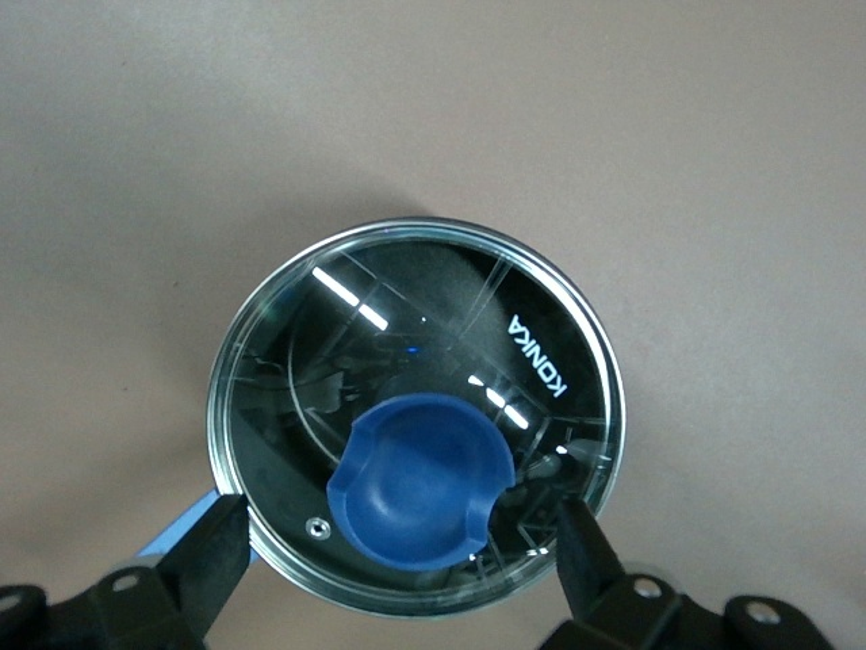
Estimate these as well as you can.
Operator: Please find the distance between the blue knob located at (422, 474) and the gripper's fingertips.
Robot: 1.8 centimeters
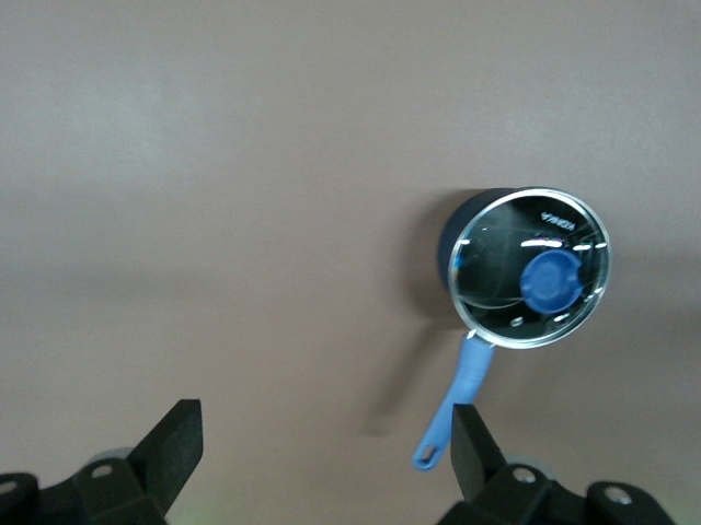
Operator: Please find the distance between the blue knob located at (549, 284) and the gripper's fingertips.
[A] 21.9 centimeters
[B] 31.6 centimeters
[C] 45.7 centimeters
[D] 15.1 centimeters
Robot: B
